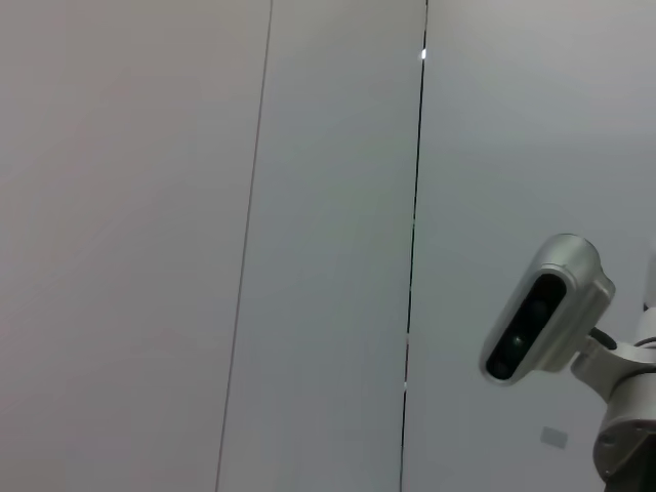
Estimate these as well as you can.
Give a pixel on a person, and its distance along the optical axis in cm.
I can't tell, because I don't see any person.
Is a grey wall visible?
Yes
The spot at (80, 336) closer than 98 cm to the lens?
Yes
